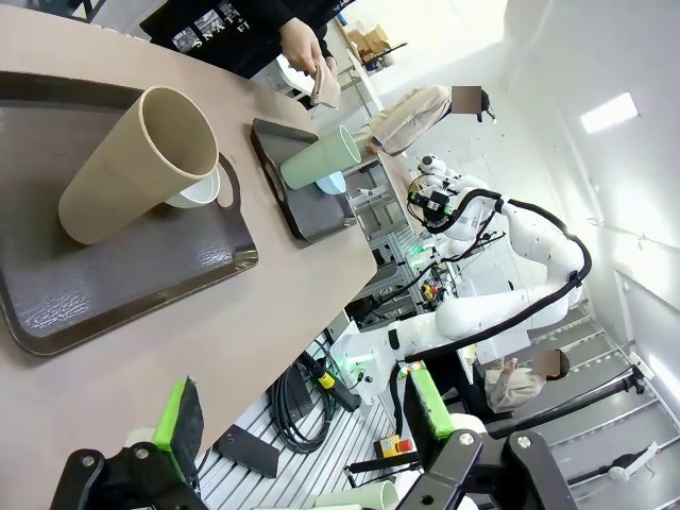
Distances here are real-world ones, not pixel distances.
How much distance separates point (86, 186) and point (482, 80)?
16.048 feet

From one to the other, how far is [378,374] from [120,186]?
920 millimetres

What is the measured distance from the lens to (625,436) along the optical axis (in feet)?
8.577

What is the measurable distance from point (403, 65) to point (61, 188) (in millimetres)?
4208

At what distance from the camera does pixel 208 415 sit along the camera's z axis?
1.315ft

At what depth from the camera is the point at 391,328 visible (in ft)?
3.453

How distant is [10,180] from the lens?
0.264 meters

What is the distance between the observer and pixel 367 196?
2654mm

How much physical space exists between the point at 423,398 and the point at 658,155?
9.488ft

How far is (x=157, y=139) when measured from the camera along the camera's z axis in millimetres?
316

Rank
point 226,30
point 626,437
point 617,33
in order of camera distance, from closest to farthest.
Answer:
point 226,30, point 617,33, point 626,437

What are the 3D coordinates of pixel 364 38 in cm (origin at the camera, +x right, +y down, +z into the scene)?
(37.5, -256.7, 389.5)

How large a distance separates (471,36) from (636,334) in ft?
12.901

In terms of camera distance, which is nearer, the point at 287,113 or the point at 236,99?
the point at 236,99

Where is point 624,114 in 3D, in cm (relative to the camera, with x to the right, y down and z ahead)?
(210.5, -107.4, 206.0)

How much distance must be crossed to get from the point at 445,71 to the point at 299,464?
163.79 inches

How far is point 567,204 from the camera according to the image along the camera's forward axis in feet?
14.635

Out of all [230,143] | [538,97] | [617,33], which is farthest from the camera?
[538,97]

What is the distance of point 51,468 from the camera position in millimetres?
217

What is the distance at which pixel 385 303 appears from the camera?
2.747 meters

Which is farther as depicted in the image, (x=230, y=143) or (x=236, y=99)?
(x=236, y=99)

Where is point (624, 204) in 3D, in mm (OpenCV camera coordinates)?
(2678, -538, 2795)

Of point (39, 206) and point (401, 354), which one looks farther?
point (401, 354)
